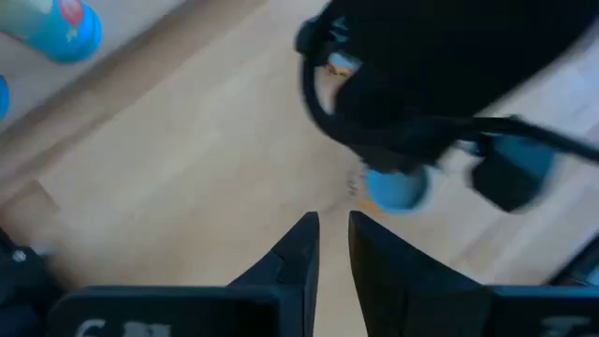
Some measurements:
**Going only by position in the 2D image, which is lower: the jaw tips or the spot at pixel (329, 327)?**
The spot at pixel (329, 327) is lower in the 2D image.

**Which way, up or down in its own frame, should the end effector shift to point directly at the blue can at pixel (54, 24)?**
In gripper coordinates, pointing straight at the blue can at pixel (54, 24) requires the gripper to move up.

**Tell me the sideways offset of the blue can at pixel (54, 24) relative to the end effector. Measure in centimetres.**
Roughly 21.9 centimetres to the left for the blue can at pixel (54, 24).

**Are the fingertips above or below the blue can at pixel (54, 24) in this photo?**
In the photo, the fingertips are below the blue can at pixel (54, 24).

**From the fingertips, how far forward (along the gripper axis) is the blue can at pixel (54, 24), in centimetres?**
18.3 centimetres.

